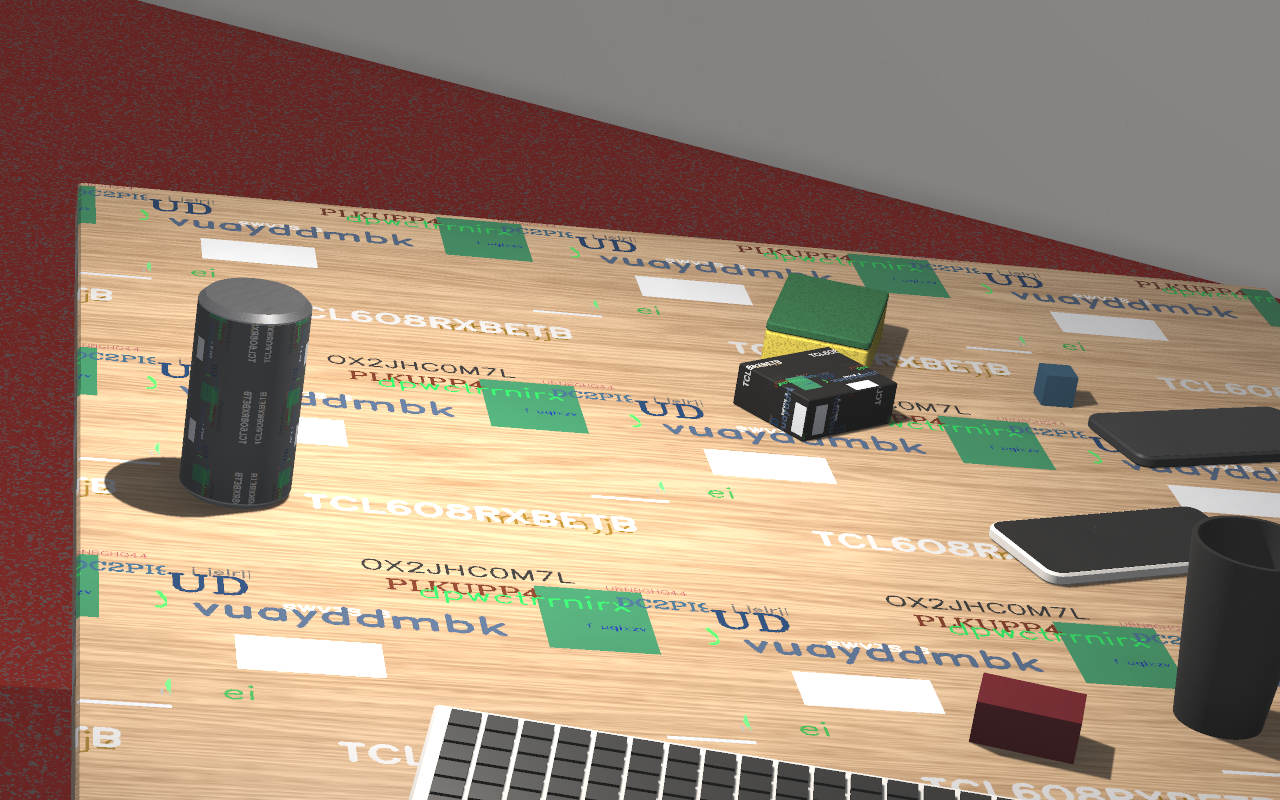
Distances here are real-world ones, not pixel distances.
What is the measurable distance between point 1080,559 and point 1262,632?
9.02 inches

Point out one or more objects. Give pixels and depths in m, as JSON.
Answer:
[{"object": "block", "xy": [1028, 718], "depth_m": 1.914}]

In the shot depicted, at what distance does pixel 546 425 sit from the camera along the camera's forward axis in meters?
2.254

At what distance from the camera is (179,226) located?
8.187ft

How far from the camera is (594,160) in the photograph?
18.032 ft

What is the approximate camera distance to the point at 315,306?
2389 mm

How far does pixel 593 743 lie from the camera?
1.829 m

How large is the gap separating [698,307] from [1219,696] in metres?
0.643

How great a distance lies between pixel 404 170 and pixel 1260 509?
3142mm

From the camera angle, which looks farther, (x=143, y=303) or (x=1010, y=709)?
(x=143, y=303)

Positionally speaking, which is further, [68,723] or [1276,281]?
[1276,281]

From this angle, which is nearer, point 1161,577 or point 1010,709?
point 1010,709

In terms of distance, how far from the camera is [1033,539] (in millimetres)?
2176

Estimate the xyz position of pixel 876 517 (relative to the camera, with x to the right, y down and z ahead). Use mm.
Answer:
(146, 72, 2194)

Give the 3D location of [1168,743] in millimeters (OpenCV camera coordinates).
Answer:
(291, 189, 1959)

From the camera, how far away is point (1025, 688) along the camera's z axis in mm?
1940

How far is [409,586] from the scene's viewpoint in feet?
6.577

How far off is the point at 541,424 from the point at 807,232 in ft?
10.158
